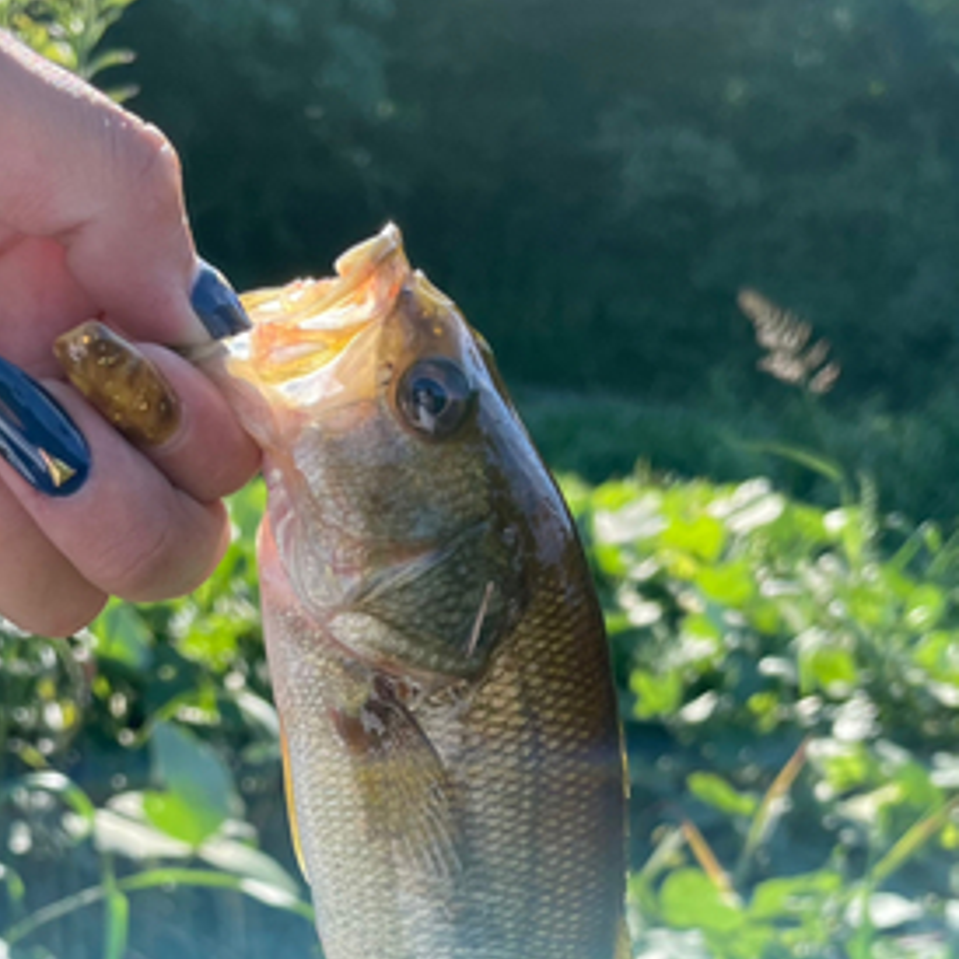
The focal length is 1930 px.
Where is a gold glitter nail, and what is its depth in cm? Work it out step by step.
Pixel: (120, 383)
Edge pixels: (68, 334), (173, 435)
Apparent size = √((173 - 68)² + (435 - 334)²) = 146 px
True size ≈ 2.0 cm
Distance = focal length × true size / apparent size = 1930 × 2.0 / 146 = 26.4 cm
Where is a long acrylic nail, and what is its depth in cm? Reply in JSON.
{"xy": [22, 425], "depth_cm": 26.2}
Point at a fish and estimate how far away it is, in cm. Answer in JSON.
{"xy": [449, 824], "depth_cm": 25.2}
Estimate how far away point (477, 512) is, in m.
0.251
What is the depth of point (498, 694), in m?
0.249
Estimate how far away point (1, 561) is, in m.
0.286
